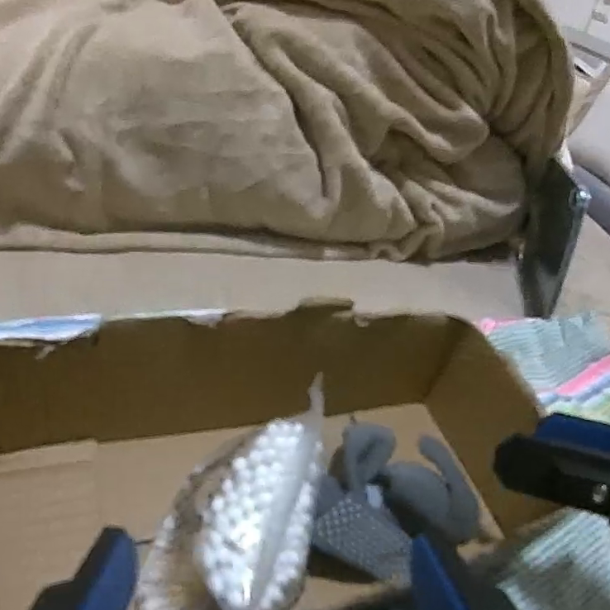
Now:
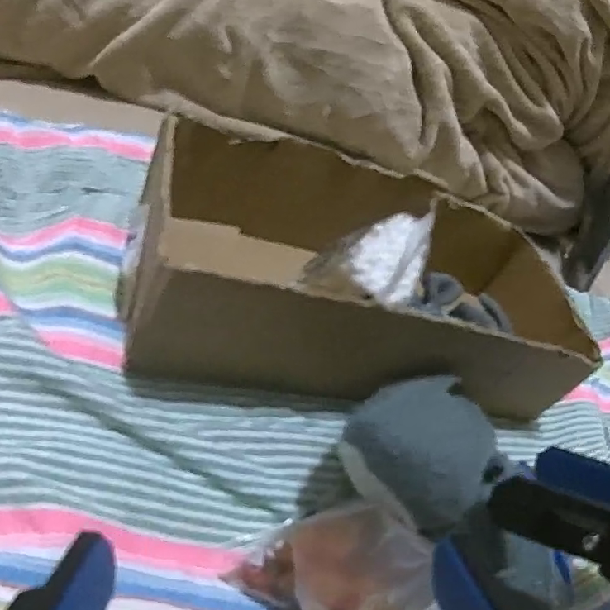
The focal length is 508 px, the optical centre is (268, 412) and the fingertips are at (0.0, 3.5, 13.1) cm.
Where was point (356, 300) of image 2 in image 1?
out of view
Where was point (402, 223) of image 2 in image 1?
[275, 440]
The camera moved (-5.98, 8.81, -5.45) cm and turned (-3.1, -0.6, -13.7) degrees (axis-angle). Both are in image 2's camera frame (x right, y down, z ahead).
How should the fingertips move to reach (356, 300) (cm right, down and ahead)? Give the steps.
In image 1: out of view, so can't triangulate
Depth by eye ≈ 18.2 cm
Right of the camera = (x − centre x) × depth / focal length = (356 − 268) × 18.2 / 508 = 3.2 cm
Down from the camera = (y − centre y) × depth / focal length = (300 − 412) × 18.2 / 508 = -4.0 cm
Offset = (right, down, depth) − fingertips = (3.2, -4.0, 18.2) − (0.0, 3.5, 13.1) = (3.2, -7.5, 5.1) cm
Between the fingers? no
